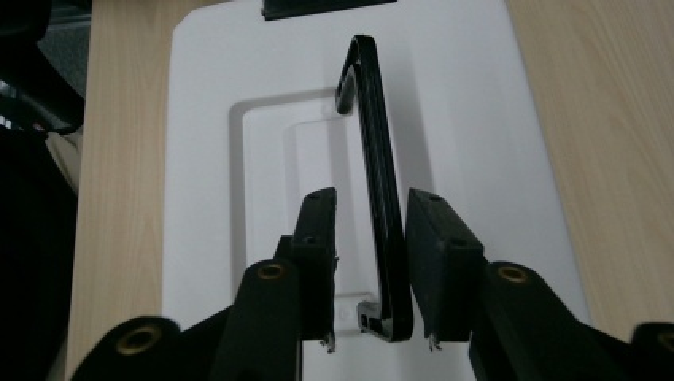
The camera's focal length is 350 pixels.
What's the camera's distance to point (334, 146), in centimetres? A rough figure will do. 16 cm
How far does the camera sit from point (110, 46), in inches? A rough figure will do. 14 in
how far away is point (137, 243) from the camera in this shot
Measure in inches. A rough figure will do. 12 in
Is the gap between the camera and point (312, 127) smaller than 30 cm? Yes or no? yes
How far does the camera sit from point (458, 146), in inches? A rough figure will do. 6 in
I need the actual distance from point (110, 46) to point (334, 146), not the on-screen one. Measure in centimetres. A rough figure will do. 33 cm
